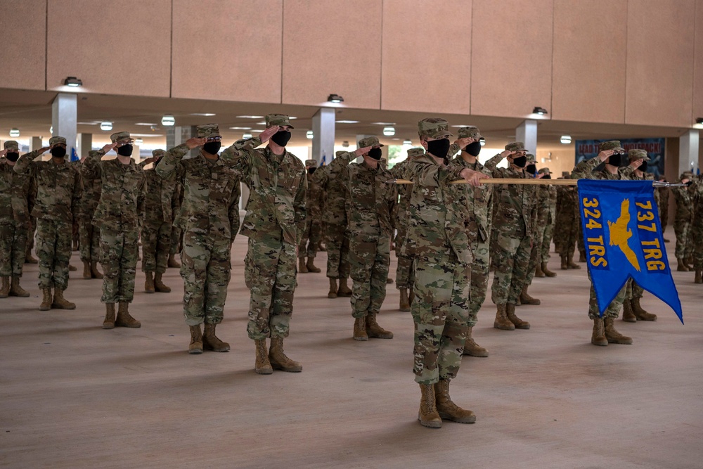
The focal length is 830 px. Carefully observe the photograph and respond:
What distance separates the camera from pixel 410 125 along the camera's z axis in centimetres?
2350

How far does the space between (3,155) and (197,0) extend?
649 cm

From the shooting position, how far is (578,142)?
32469mm

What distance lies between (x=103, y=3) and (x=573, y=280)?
9.89 m

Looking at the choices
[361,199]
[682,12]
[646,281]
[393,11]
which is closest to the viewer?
[646,281]

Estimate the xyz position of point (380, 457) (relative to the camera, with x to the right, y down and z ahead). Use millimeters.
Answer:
(162, 1238, 4613)

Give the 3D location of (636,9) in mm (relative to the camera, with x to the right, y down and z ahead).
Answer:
(7774, -6135, 22641)

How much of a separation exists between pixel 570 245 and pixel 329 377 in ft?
34.4

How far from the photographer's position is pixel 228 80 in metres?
16.8

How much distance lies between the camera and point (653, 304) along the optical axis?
11.5 metres

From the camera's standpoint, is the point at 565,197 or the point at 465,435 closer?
the point at 465,435

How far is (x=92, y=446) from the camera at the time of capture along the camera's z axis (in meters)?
4.70

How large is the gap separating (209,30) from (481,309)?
908 centimetres

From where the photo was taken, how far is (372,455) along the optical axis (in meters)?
4.65

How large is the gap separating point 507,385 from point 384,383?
944 millimetres

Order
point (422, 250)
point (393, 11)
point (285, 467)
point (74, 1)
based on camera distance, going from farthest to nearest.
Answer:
point (393, 11) → point (74, 1) → point (422, 250) → point (285, 467)

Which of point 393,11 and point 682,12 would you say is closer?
point 393,11

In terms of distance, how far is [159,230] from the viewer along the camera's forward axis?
11.6 metres

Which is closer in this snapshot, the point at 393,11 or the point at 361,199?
the point at 361,199

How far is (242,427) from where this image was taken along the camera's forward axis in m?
5.14

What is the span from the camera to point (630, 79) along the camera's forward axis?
22.5m

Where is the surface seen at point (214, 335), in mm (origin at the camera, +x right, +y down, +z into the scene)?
(-1251, 920, 7598)

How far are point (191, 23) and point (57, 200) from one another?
25.6ft
